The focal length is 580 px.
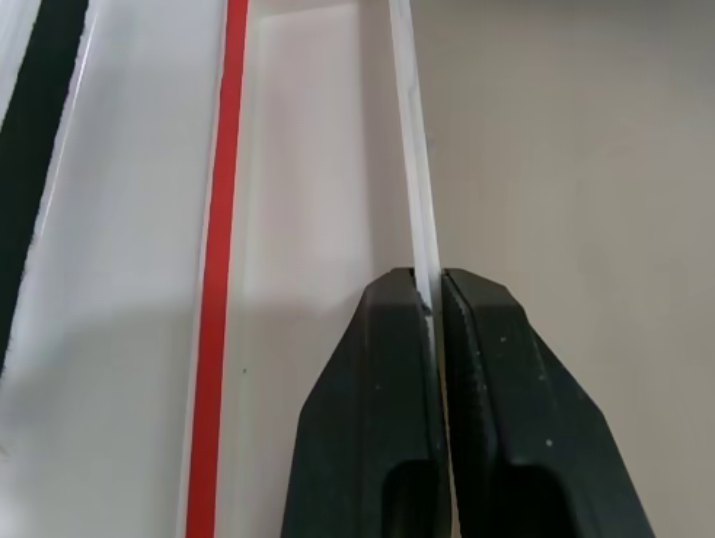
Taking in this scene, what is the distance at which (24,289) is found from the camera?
0.120 m

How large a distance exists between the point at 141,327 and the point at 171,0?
91 millimetres

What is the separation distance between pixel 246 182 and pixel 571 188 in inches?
3.86

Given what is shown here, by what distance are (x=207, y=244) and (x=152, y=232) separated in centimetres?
1.4

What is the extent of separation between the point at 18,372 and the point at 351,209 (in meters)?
0.071

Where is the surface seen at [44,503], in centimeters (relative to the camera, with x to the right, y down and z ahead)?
(-5.4, 4.1, 10.3)

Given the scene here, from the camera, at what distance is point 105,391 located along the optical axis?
0.109 metres

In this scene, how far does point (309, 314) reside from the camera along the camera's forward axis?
4.41 inches

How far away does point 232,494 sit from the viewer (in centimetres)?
9.6

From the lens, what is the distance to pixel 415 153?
10.2 centimetres

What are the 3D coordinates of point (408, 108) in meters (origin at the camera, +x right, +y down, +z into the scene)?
(0.010, -0.031, 0.111)

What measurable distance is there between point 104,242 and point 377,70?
0.238 ft

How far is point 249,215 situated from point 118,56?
60 mm

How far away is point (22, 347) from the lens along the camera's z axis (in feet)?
0.375

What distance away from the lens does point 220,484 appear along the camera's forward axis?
97 mm

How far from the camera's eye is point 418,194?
98mm

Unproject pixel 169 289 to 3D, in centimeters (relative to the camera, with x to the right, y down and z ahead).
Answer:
(-3.7, 0.4, 11.6)

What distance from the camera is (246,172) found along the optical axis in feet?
0.422
